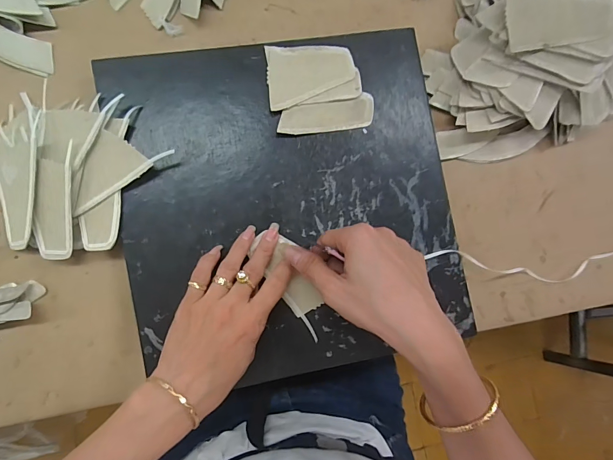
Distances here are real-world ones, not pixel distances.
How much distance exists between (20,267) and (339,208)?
29.6 cm

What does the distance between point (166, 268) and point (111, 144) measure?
0.380 feet

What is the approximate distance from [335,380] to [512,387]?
41.87 inches

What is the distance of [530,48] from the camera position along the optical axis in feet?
1.142

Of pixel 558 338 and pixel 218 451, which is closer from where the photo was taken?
pixel 218 451

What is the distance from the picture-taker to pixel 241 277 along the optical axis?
28.4cm

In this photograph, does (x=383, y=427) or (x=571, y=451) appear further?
(x=571, y=451)

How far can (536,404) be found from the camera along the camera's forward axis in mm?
1238

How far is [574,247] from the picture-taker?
1.349 ft

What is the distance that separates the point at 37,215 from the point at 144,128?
0.119 meters

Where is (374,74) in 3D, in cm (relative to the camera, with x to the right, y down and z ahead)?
(6.3, -14.9, 35.3)

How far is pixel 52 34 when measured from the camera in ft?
1.021

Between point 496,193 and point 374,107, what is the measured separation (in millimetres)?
166

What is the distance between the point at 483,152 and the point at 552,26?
117 millimetres

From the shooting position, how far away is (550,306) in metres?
0.404

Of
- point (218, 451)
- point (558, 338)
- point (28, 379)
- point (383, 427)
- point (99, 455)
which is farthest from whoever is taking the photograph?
point (558, 338)

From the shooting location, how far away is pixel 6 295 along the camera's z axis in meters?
0.285

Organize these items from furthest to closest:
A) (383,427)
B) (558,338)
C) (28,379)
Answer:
(558,338), (383,427), (28,379)

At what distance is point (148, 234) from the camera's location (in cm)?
30.3

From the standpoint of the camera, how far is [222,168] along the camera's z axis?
321mm

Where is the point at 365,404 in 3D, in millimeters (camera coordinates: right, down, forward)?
(67, 208, 438)

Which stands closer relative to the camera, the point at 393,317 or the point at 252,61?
the point at 393,317

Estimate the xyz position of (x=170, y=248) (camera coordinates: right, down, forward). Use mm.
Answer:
(-121, 16, 307)
